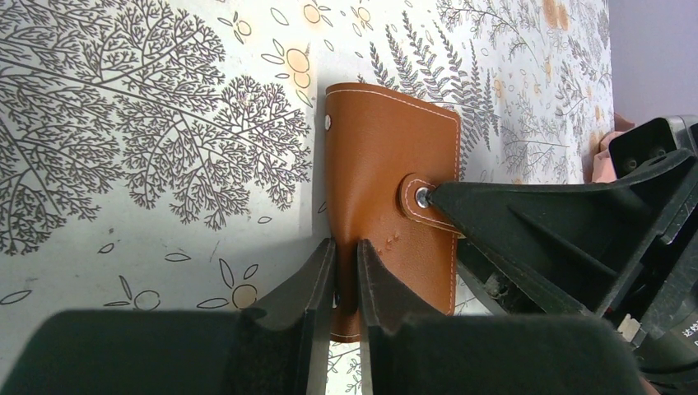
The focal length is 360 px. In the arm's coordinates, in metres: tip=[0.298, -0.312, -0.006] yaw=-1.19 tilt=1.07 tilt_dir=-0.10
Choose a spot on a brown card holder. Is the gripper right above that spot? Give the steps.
Brown card holder: pixel (393, 135)
Where the gripper would land: (333, 244)
Offset right in the picture: about 0.020 m
Offset up in the picture: about 0.048 m
Picture right, in the arm's axes = (cos(yaw), sin(yaw)) = (cos(-1.19), sin(-1.19)) = (0.372, -0.928)
Picture up, in the arm's axes = (-sin(yaw), cos(yaw)) = (0.928, 0.372)
Move = offset right * picture right + offset up * picture up = 0.020 * (0.372, -0.928) + 0.048 * (0.928, 0.372) = (0.052, -0.001) m
New position = tip + move = (0.298, -0.312) + (0.052, -0.001) = (0.350, -0.313) m
Distance to move = sqrt(0.052^2 + (-0.001)^2) = 0.052 m
Lined up (within 0.02 m)? 0.052 >= 0.02, so no
